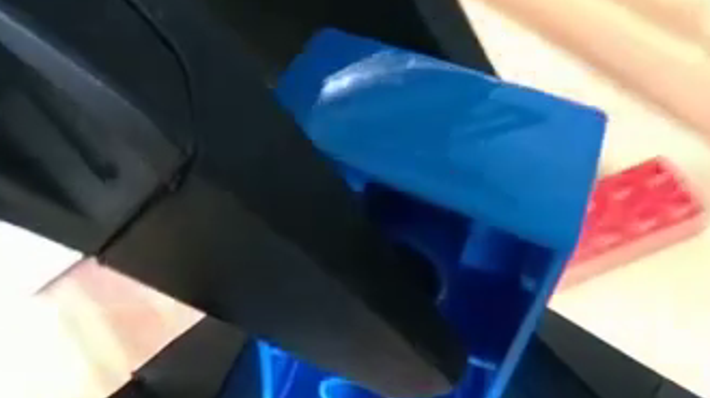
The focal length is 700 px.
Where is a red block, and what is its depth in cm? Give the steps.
Position in the image: (644, 218)
Edge pixels: (607, 176), (639, 256)
Size in the image = sqrt((639 - 607)^2 + (256 - 176)^2) = 86 px
Real size: about 3.6 cm
Depth = focal length * real size / size in the image = 700 * 3.6 / 86 = 29.3 cm
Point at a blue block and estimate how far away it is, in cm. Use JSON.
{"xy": [463, 149], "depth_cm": 7.4}
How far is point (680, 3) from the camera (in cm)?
36.2
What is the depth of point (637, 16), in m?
0.362
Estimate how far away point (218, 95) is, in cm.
6.3
